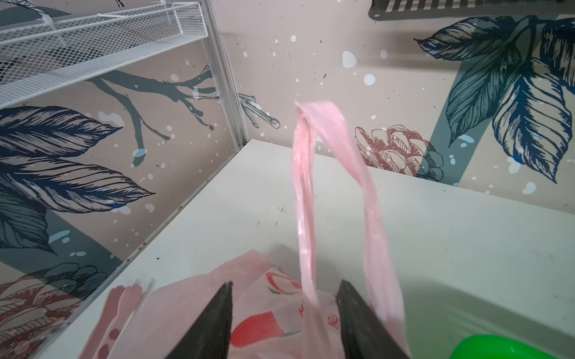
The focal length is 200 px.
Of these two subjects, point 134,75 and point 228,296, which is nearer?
point 228,296

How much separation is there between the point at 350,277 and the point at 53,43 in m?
0.57

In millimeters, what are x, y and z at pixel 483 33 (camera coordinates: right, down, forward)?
(322, -219, 329)

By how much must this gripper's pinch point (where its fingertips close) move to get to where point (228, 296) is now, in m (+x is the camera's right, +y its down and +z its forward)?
(-0.023, -0.004, -0.011)

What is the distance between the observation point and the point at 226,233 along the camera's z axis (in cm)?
44.9

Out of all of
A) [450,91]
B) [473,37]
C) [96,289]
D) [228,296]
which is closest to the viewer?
[228,296]

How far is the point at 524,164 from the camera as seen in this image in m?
0.40

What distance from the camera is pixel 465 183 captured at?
474 millimetres

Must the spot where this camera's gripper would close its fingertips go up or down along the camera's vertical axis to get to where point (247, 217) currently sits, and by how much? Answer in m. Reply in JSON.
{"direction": "down", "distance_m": 0.040}

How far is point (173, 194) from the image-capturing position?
1.835 ft

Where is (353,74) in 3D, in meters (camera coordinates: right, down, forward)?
(0.150, -0.216, 0.454)

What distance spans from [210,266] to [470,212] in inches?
21.41

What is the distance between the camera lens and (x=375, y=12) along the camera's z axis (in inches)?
10.23

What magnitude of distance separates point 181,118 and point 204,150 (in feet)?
0.38

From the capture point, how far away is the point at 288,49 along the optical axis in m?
0.48

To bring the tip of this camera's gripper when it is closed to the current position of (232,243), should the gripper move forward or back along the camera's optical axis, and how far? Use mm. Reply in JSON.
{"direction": "forward", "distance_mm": 335}

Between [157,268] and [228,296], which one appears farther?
[157,268]

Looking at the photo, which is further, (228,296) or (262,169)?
(262,169)

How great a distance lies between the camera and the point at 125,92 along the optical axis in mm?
410

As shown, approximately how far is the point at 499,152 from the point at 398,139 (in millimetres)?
186

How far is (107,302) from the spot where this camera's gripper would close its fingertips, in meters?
0.40

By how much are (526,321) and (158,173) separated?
733 millimetres

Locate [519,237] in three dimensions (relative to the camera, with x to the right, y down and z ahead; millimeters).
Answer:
(435, 108, 376)

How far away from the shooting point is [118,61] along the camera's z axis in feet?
1.02

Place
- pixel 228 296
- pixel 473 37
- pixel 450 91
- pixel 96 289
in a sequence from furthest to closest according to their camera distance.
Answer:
pixel 96 289 → pixel 450 91 → pixel 473 37 → pixel 228 296

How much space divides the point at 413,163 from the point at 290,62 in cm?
38.8

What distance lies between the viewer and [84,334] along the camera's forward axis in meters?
0.34
